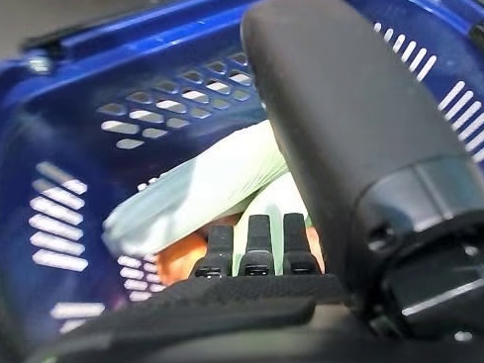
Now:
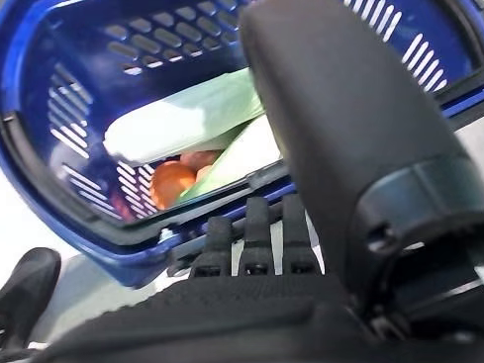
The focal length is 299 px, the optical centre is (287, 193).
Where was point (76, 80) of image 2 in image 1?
[65, 174]
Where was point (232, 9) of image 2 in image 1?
[243, 66]
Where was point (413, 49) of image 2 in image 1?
[455, 101]
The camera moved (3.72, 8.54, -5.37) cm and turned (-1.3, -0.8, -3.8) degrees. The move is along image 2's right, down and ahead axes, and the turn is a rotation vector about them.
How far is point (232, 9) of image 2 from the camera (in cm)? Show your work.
Match in image 1: (243, 66)
Lens distortion: small
With the camera's turn undone = (243, 66) rotated by (1.3, 0.8, 3.8) degrees = (256, 56)
Shift in y = 56 − 9 = 47 px
Pixels from centre = 56 − 193 = -137 px
Depth = (focal length × move down − pixels from centre × move ahead) ÷ shift = (299 × 8.54 − (-137) × (-5.37)) ÷ 47 = (2553.46 − 735.69) ÷ 47 = 1817.77 ÷ 47 = 38.7 cm
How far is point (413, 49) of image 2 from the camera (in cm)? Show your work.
Match in image 1: (455, 101)
Lens distortion: small
With the camera's turn undone = (455, 101) rotated by (1.3, 0.8, 3.8) degrees = (468, 104)
Shift in x = 468 − 413 = 55 px
Pixels from centre = 468 − 287 = 181 px
Depth = (focal length × move right − pixels from centre × move ahead) ÷ shift = (299 × 3.72 − 181 × (-5.37)) ÷ 55 = (1112.28 − (-971.97)) ÷ 55 = 2084.25 ÷ 55 = 37.9 cm
